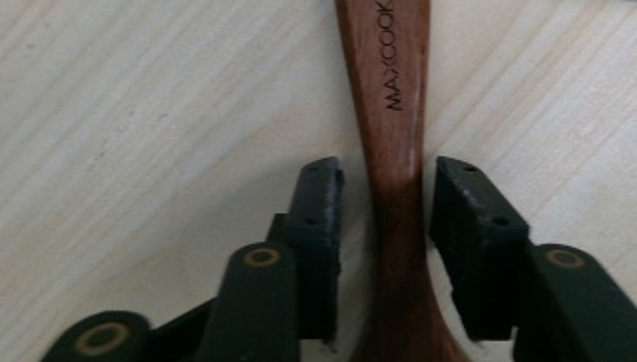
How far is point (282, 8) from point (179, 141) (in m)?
0.045

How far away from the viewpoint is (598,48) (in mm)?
101

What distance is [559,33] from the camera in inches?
4.01

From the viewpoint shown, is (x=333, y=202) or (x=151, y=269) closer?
(x=333, y=202)

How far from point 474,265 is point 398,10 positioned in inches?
2.10

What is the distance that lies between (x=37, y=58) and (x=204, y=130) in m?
0.048

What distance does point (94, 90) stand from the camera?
0.374 ft

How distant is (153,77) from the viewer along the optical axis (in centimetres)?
11.2

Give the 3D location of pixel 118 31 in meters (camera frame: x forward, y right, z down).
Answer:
(0.112, -0.052, -0.040)

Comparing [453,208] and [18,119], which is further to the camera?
[18,119]

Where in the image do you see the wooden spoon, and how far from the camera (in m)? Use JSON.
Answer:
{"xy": [396, 117], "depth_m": 0.087}

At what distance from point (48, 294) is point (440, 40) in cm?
12.7

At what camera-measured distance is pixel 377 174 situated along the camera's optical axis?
0.293ft

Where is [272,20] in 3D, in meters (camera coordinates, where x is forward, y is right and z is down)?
(0.108, -0.012, -0.042)

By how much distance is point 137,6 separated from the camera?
11.1 centimetres

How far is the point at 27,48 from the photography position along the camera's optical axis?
114 mm

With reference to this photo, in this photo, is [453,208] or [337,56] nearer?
[453,208]

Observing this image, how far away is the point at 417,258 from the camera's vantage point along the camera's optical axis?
0.091 metres
